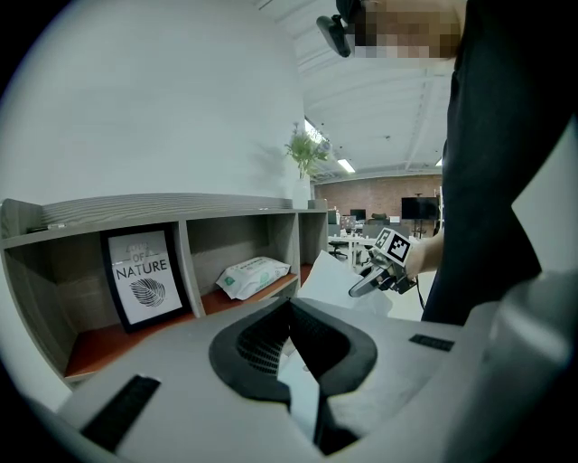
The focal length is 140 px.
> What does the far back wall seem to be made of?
It seems to be made of brick.
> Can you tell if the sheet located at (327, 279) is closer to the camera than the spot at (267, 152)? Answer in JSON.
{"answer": true}
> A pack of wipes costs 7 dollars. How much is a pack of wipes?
7 dollars
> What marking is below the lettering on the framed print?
It has a dark, fingerprint-like design made of curved lines.
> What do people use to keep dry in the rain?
An umbrella or raincoat
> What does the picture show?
A gripper's view of a grey shelf unit holding a framed print and a soft packet, with a person holding a device on the right and an office behind.
